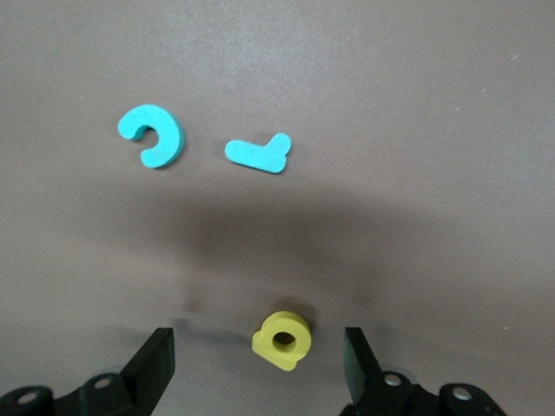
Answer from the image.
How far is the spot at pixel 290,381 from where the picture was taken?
16.9 centimetres.

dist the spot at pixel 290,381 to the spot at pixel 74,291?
11.4 centimetres.

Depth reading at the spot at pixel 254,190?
14.8 centimetres.

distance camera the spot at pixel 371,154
14.6 centimetres.

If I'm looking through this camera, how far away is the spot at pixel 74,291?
15.6 centimetres.

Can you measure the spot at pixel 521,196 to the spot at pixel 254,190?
12.1 centimetres.

